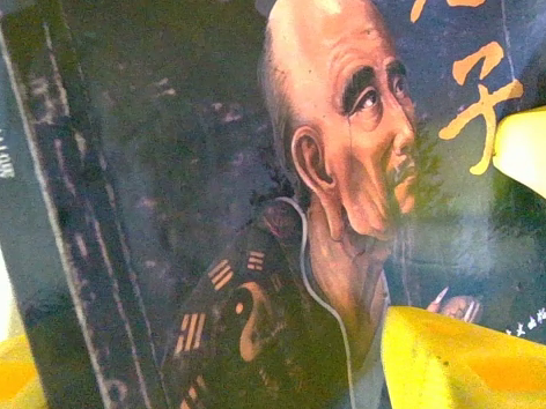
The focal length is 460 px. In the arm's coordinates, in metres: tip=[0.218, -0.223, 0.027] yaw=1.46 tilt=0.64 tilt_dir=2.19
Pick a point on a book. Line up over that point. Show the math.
Book: at (226, 173)
Spot straight below the gripper: (255, 330)
Error right in the picture ≈ -0.013 m
Error up in the picture ≈ 0.033 m
Picture right, in the arm's axes = (cos(yaw), sin(yaw)) = (cos(1.46), sin(1.46)) = (0.111, 0.994)
Picture up, in the arm's axes = (-sin(yaw), cos(yaw)) = (-0.994, 0.111)
Move = error right · picture right + error up · picture up = -0.013 · (0.111, 0.994) + 0.033 · (-0.994, 0.111) = (-0.034, -0.009) m
Target = tip + move = (0.218, -0.223) + (-0.034, -0.009) = (0.184, -0.232) m
Length of the move = √((-0.034)² + (-0.009)²) = 0.035 m
Lined up before moving (within 0.02 m)? 0.035 ≥ 0.02, so no
